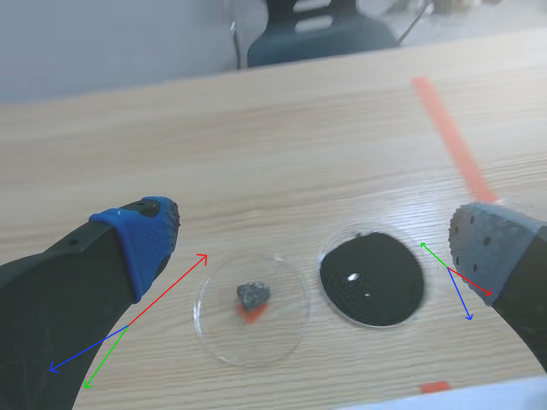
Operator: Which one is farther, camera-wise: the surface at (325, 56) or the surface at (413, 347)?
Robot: surface at (325, 56)
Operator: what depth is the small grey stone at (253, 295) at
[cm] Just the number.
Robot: 25.6
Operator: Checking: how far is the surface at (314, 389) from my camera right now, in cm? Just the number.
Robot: 23.4
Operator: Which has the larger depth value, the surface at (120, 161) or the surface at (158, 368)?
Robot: surface at (120, 161)
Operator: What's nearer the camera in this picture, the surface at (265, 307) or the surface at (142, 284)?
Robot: surface at (142, 284)
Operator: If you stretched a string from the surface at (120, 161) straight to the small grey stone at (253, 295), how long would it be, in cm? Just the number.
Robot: 22.0
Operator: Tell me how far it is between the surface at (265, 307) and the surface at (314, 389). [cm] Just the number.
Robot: 6.9
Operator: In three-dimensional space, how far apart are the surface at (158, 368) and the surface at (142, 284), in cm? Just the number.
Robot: 18.6
